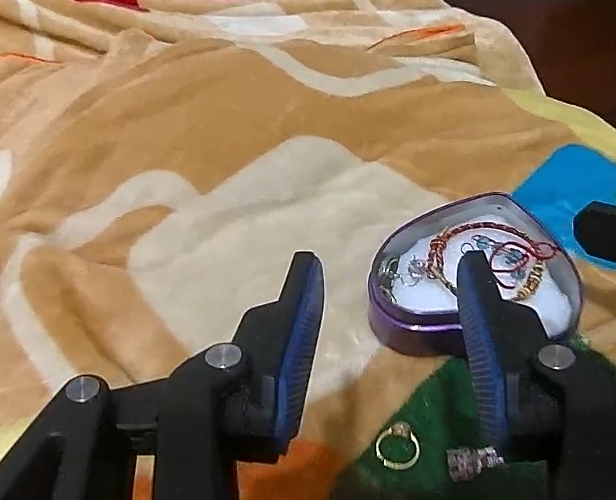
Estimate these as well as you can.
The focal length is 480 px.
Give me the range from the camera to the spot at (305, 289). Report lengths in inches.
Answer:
I'd say 4.4 inches.
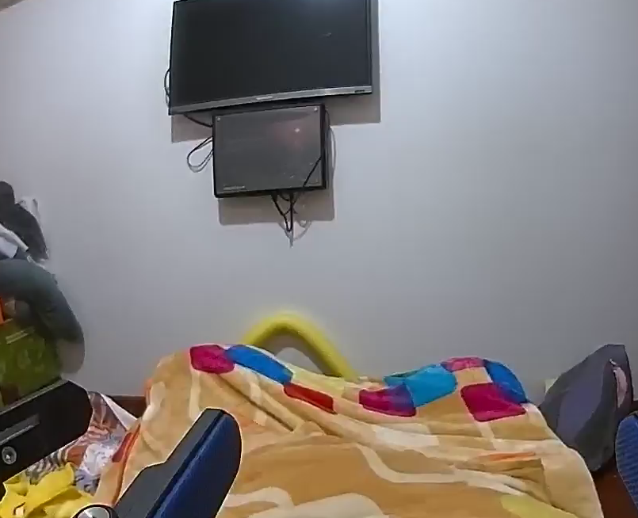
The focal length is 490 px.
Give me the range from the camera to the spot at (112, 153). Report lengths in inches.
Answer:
I'd say 69.8 inches.
